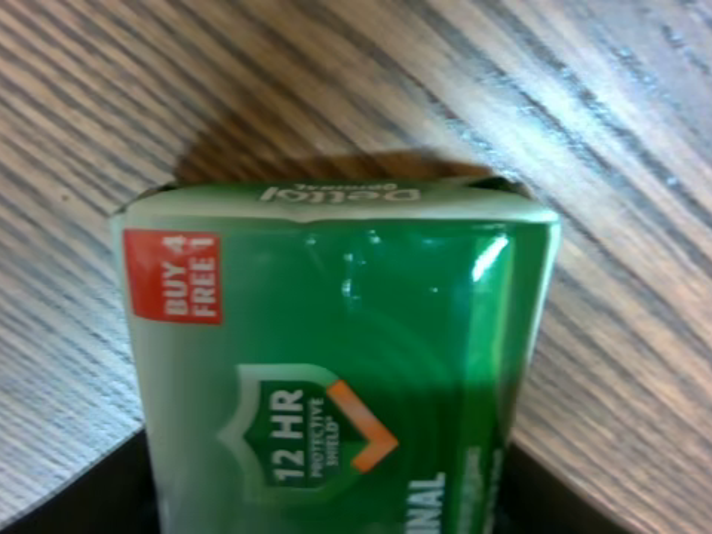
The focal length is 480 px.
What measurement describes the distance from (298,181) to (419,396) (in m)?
0.038

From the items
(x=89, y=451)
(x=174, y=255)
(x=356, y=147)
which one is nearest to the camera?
(x=174, y=255)

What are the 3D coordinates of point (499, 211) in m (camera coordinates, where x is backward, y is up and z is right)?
(-0.061, 0.007, 0.018)

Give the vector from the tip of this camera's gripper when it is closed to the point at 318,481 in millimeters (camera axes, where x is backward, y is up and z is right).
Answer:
(30, 5, 1)

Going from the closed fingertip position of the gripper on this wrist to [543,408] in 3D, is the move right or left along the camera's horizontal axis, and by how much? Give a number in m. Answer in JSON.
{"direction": "right", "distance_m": 0.042}

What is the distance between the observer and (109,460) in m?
0.069

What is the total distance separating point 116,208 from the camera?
79 mm

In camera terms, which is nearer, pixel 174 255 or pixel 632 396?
pixel 174 255

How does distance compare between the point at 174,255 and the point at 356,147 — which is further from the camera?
the point at 356,147

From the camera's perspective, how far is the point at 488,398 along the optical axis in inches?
2.48

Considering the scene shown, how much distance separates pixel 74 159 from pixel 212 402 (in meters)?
0.047

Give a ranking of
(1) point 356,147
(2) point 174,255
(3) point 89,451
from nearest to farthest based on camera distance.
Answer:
(2) point 174,255 → (1) point 356,147 → (3) point 89,451

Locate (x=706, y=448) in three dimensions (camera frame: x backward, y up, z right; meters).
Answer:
(-0.097, -0.036, 0.068)

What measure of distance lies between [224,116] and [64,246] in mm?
38

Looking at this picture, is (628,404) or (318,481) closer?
(318,481)

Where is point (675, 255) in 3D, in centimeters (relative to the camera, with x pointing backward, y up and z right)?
(-8.3, 0.2, 5.3)

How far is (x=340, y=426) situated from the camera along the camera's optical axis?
0.062 meters

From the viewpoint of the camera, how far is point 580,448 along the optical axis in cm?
9.7

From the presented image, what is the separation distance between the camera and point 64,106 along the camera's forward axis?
7.4 cm

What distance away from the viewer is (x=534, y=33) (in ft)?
0.233

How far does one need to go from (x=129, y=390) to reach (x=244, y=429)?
0.140ft

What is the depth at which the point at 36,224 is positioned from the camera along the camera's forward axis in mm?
80

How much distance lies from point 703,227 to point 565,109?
31 mm

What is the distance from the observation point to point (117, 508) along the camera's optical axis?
63 mm

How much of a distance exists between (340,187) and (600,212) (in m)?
0.043

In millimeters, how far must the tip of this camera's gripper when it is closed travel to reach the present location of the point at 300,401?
38
